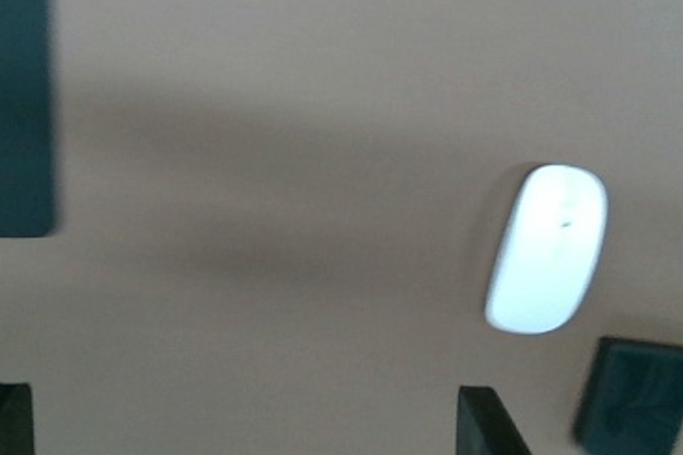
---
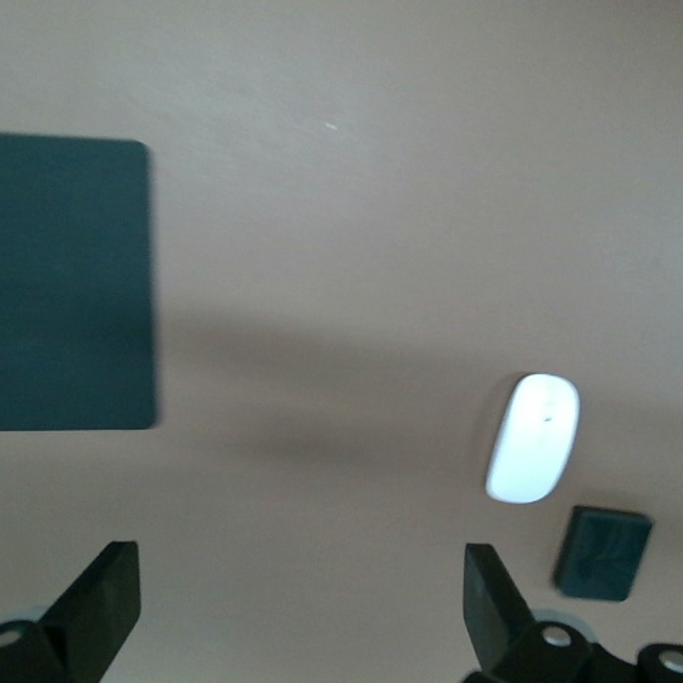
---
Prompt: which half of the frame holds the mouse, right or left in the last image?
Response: Right

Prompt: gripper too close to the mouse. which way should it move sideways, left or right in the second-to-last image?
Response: Left

